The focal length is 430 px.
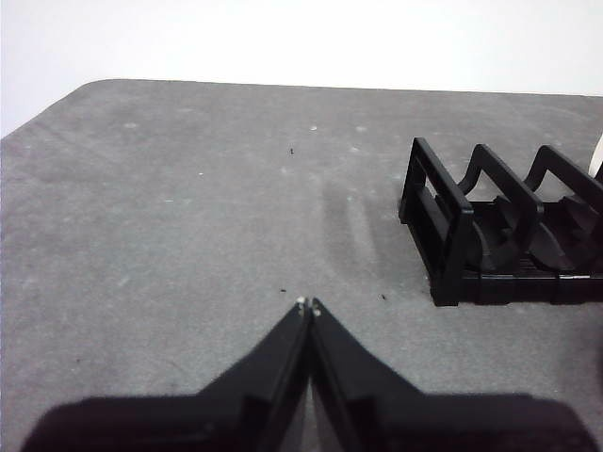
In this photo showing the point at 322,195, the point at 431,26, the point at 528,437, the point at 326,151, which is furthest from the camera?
the point at 431,26

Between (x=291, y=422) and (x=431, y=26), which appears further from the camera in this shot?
(x=431, y=26)

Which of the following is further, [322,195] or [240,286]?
[322,195]

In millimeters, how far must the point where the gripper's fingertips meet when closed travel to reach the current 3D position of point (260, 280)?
186

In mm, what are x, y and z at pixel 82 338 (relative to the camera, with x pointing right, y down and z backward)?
(-139, 69, -265)

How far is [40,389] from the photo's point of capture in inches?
9.23

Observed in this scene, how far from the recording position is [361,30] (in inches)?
27.64

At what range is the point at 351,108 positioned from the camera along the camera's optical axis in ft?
2.131

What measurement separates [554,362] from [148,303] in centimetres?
26.3

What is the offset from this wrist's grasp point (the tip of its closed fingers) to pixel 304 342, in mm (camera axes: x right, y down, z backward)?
(-1, 2, 25)

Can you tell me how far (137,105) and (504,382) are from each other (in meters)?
0.581

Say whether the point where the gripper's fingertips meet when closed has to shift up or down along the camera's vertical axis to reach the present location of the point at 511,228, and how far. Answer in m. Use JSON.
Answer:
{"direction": "up", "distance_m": 0.025}

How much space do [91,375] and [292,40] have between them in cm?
61.5

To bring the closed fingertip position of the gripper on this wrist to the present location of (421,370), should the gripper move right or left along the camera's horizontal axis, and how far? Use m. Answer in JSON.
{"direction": "right", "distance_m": 0.067}

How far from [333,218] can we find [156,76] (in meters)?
0.504

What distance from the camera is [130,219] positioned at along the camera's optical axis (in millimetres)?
375

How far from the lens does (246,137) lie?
53.9 centimetres

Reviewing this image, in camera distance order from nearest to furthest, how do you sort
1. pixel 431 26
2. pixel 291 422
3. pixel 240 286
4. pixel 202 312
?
pixel 291 422 < pixel 202 312 < pixel 240 286 < pixel 431 26

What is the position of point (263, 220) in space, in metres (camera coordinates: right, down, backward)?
(-0.040, -0.005, -0.382)

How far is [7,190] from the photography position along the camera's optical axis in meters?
0.410

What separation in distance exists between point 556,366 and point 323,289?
0.153 m

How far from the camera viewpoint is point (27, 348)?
257 mm

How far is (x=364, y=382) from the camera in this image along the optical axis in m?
0.082

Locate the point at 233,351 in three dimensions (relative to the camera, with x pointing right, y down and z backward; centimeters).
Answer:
(-4.6, 7.6, -26.0)

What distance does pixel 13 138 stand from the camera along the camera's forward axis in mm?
510

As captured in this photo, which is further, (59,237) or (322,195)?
(322,195)

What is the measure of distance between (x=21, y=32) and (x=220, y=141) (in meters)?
0.434
